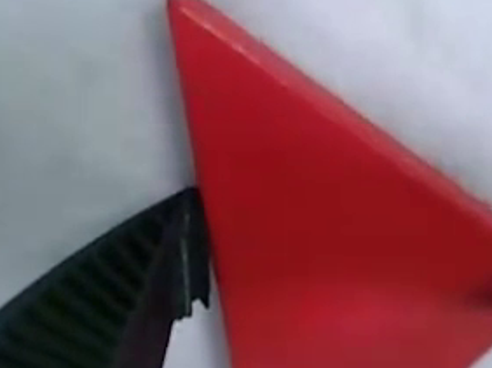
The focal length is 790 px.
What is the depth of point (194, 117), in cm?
10.7
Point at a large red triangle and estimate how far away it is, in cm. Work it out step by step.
Position in the image: (369, 279)
Opposite edges: (215, 256), (485, 206)
Size in the image = √((485 - 215)² + (256 - 206)²) = 275 px
Actual size ≈ 3.8 cm
Distance from the camera = focal length · actual size / size in the image = 790 · 3.8 / 275 = 10.9 cm
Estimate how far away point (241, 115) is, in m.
0.11
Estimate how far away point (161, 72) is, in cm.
11.1
